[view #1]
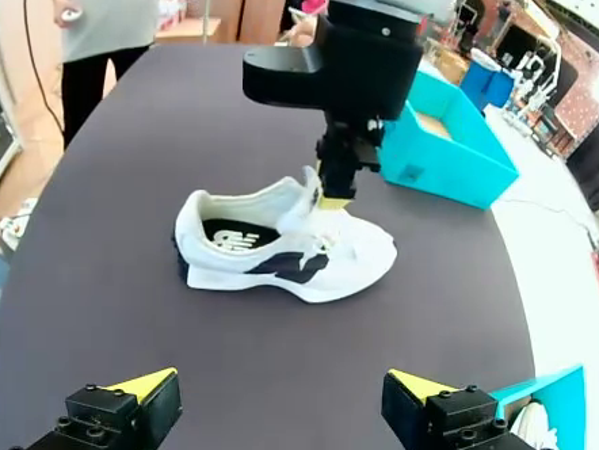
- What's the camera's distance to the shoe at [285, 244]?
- 29.1cm
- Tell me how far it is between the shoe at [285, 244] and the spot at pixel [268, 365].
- 14.6cm
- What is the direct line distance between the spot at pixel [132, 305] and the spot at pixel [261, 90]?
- 29.2cm
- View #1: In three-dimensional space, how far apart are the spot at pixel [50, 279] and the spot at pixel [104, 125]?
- 35.2cm
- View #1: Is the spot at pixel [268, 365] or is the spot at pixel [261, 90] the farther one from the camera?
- the spot at pixel [268, 365]
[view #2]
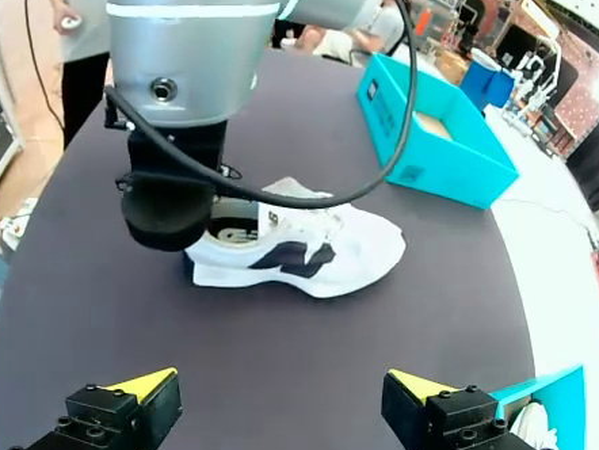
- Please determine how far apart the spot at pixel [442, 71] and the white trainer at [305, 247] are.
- 518.1cm
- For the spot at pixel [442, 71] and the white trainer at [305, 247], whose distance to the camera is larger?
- the spot at pixel [442, 71]
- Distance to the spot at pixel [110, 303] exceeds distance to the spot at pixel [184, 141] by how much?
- 11.9cm
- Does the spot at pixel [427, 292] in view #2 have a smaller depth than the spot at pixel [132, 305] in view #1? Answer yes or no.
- no
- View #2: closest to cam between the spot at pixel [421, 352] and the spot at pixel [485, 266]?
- the spot at pixel [421, 352]
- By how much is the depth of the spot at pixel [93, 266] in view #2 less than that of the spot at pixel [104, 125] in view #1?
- 16.1cm
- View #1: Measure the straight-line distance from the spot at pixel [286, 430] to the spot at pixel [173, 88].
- 71.4cm
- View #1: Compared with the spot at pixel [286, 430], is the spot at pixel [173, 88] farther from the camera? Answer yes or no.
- yes
